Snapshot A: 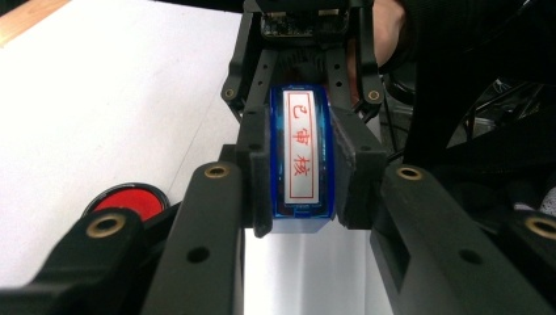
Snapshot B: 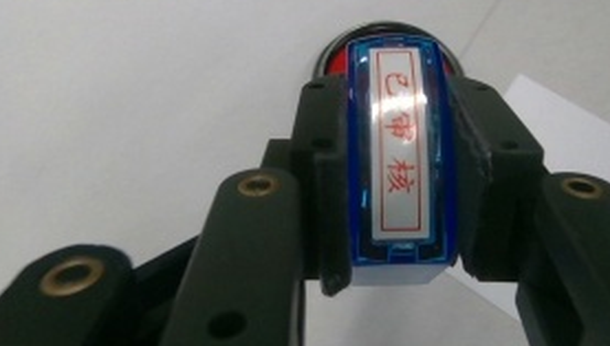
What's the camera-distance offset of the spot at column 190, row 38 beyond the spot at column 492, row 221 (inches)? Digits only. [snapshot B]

6.1

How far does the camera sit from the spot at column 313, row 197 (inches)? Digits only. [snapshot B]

3.4

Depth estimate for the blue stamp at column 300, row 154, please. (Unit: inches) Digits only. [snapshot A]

3.5

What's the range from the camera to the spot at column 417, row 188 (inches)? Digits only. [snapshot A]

2.8

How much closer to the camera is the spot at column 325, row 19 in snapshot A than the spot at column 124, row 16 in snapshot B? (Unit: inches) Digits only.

3.3

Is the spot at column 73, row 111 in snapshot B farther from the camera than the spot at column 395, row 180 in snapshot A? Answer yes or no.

yes

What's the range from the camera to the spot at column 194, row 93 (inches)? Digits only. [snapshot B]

8.8

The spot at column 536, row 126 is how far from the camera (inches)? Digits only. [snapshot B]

8.2

